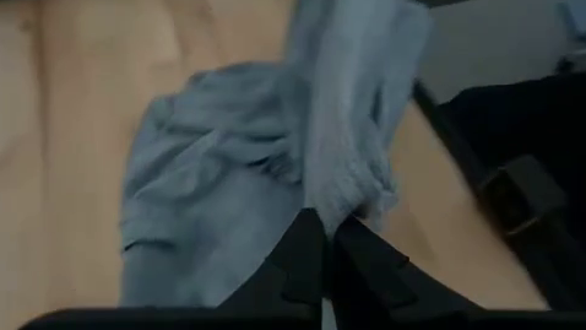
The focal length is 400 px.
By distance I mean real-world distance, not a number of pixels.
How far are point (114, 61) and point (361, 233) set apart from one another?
387 mm

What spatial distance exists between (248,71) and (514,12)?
1721 mm

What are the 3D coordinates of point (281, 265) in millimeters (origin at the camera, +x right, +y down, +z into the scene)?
(-2, 18, 73)

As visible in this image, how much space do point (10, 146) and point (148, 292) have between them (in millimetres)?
194

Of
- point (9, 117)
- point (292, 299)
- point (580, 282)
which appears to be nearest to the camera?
point (292, 299)

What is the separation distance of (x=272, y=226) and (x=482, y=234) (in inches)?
6.46

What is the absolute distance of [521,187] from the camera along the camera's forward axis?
27.3 cm

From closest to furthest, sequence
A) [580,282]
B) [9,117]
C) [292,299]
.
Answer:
1. [292,299]
2. [580,282]
3. [9,117]

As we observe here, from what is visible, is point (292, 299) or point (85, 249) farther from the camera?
point (85, 249)

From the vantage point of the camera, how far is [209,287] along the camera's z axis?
285mm

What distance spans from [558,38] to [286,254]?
1.934 meters

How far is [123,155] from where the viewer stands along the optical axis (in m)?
0.345

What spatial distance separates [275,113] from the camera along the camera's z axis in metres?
0.348

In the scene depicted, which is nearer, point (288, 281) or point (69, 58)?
point (288, 281)

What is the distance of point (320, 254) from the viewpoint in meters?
0.078

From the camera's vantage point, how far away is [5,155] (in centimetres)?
34.4

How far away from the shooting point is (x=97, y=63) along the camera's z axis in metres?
0.401

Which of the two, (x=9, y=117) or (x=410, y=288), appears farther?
(x=9, y=117)

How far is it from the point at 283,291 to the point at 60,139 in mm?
358

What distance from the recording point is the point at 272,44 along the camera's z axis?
415mm

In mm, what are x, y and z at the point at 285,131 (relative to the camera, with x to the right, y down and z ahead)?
(-7, -28, 335)

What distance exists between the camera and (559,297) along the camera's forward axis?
0.919 feet

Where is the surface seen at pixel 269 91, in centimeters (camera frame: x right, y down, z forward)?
(-2.1, -6.6, 35.5)
